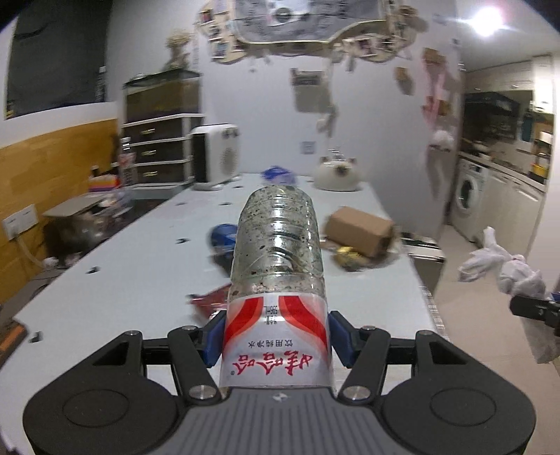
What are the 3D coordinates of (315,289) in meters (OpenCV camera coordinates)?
(0.018, 0.017, 0.130)

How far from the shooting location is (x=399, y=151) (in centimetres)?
96.8

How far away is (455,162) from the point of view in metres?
0.93

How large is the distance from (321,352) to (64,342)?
14.92 inches

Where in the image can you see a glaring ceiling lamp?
(484, 21)

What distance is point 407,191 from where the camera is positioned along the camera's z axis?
41.08 inches

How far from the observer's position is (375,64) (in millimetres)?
805

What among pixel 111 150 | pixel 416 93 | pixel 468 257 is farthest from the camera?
pixel 468 257

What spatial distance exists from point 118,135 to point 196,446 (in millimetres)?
1541

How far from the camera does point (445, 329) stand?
126.2 cm

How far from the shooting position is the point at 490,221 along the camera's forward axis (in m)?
1.89

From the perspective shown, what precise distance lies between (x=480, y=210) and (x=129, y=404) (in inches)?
116.14

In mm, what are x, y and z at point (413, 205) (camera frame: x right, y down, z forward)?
(609, -228, 1066)

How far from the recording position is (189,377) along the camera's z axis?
67 millimetres

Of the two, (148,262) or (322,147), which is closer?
(148,262)

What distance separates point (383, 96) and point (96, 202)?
1.22 meters

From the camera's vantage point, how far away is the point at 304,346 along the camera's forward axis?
0.11 m
